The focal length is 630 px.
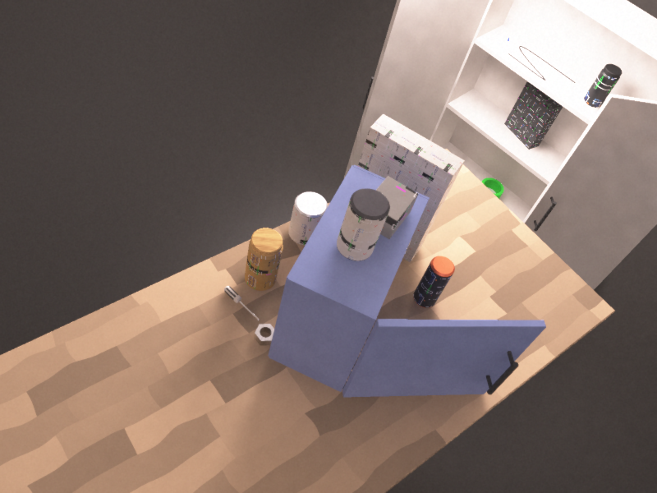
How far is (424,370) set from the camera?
3.863 feet

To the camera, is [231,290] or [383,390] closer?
[383,390]

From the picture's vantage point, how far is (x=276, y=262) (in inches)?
50.61

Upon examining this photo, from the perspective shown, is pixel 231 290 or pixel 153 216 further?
pixel 153 216

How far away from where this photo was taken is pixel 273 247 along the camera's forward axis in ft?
4.119

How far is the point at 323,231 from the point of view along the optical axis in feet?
3.663

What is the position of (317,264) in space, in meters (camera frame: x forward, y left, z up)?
(1.070, 0.019, -0.031)

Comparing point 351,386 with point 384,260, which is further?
point 351,386

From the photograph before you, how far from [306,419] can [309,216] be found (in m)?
0.428

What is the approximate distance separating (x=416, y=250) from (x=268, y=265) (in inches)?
14.58

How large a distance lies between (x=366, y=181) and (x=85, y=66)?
1973 millimetres

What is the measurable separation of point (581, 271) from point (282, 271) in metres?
1.376

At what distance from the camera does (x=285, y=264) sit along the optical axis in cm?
141.0

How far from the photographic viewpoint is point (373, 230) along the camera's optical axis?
102.1 centimetres

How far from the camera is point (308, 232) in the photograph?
1.408m

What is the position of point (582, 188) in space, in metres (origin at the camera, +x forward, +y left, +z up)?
(1.950, -0.787, 0.179)

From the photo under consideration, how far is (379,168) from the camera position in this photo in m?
1.340
